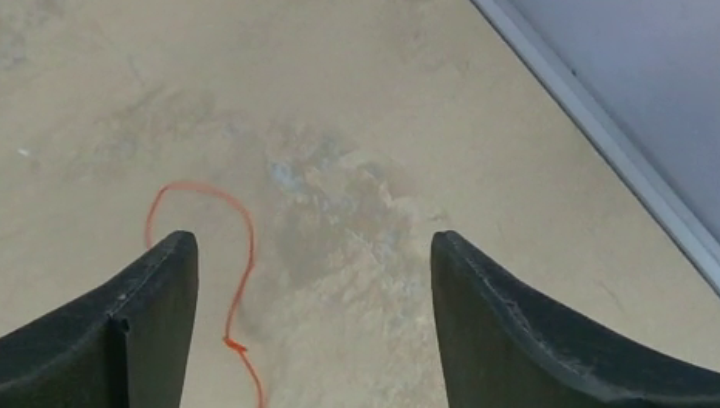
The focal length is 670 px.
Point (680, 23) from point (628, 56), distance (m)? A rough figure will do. 0.05 meters.
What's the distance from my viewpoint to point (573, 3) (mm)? 389 millimeters.
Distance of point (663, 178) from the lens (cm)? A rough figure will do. 39 centimeters.
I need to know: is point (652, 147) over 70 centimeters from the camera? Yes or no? No.
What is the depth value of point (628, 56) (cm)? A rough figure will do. 37 centimeters.
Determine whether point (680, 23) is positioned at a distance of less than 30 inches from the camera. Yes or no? Yes.
